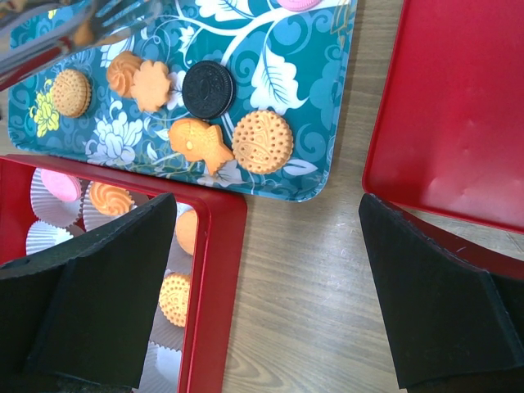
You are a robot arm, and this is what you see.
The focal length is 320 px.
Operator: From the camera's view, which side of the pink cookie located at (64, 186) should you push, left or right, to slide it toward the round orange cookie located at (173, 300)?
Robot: left
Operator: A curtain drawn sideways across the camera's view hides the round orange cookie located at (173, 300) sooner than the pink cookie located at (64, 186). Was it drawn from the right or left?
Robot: right
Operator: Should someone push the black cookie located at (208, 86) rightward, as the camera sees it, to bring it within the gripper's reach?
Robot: yes
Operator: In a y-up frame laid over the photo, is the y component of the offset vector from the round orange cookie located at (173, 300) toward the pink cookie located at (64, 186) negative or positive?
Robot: positive
